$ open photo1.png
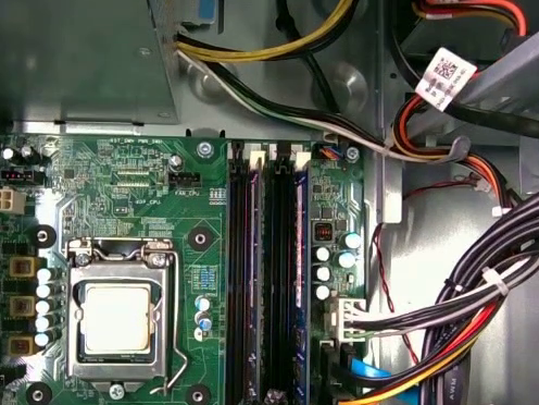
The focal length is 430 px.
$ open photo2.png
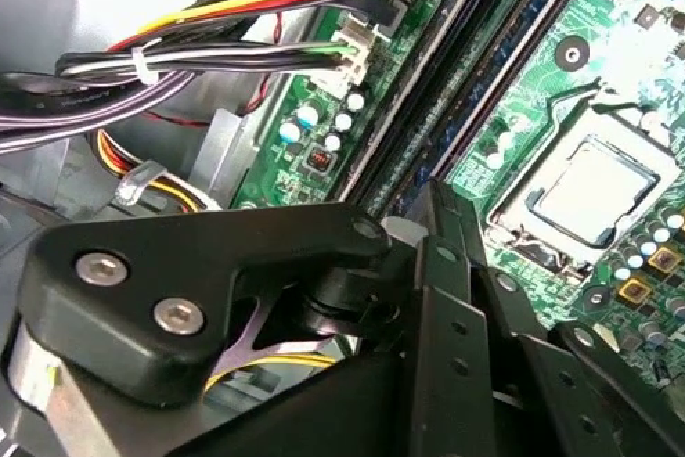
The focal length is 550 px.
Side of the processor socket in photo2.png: right.
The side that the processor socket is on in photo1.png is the left.
